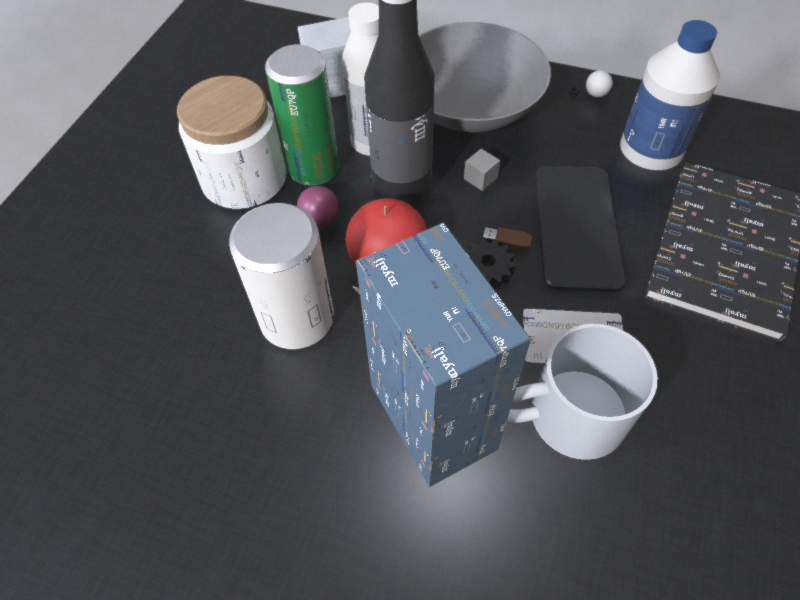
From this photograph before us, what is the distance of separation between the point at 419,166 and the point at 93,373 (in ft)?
1.118

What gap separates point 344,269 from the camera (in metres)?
0.618

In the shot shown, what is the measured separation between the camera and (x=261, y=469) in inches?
20.23

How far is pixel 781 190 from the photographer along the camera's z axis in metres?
0.645

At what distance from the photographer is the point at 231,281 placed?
613 millimetres

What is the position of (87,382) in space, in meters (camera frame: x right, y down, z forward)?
(-0.265, 0.070, 0.558)

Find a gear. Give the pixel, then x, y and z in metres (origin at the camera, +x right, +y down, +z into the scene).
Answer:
(495, 258), at (0.088, -0.038, 0.606)

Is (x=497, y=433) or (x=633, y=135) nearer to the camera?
(x=497, y=433)

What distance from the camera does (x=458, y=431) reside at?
0.434 meters

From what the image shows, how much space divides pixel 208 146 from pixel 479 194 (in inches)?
10.46

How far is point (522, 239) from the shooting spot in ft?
2.044

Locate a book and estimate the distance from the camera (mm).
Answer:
(729,251), 606 mm

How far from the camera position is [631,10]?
205.1 centimetres

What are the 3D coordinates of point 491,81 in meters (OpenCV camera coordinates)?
(0.105, -0.250, 0.753)

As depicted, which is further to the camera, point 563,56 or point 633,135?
point 563,56

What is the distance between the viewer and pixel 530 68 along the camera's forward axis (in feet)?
2.381

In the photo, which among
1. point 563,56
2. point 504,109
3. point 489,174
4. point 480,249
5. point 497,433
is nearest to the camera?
point 497,433

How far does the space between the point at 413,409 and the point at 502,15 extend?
1.905 meters

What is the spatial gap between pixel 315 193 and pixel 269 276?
0.540 ft
